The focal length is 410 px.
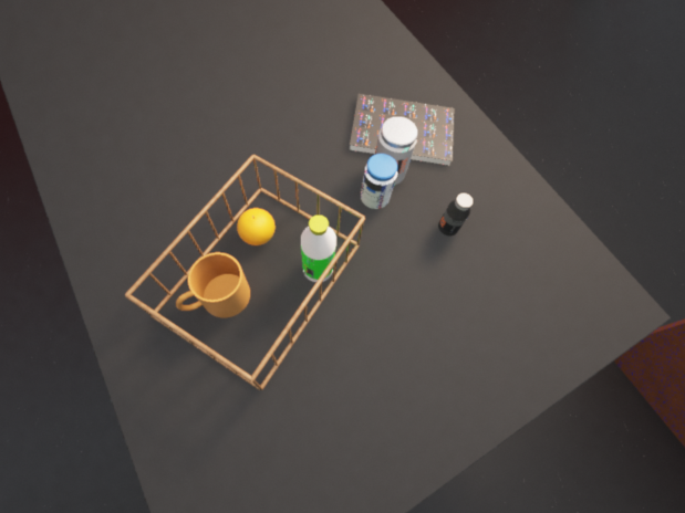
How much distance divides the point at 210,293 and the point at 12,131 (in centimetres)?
198.4

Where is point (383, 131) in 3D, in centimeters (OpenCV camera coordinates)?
(7.9, -24.4, 79.1)

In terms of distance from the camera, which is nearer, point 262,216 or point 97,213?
point 262,216

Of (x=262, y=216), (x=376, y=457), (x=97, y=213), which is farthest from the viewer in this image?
(x=97, y=213)

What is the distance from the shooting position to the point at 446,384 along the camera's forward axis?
736 millimetres

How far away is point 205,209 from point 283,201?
189mm

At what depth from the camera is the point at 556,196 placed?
36.28 inches

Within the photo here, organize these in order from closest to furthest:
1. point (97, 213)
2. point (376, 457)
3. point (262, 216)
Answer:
point (376, 457) < point (262, 216) < point (97, 213)

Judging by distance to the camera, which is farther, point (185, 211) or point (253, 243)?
point (185, 211)

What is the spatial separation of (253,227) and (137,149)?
1.195 ft

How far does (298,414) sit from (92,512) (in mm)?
1201

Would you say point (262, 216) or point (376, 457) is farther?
point (262, 216)

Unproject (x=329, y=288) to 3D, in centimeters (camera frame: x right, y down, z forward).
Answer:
(-2.6, 6.1, 79.0)

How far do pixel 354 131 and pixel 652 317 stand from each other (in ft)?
2.396

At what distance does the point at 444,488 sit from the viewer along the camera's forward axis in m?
1.490

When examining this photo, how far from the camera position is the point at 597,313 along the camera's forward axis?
2.658ft

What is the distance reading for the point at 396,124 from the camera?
800 mm

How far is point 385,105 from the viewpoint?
97.8 centimetres

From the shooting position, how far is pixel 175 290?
0.771 metres

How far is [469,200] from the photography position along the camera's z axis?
2.545 feet

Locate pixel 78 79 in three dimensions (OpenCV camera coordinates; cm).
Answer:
(-63.5, -42.6, 97.9)

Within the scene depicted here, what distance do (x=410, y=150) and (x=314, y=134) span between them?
260 mm

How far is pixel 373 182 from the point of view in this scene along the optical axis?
2.599 feet
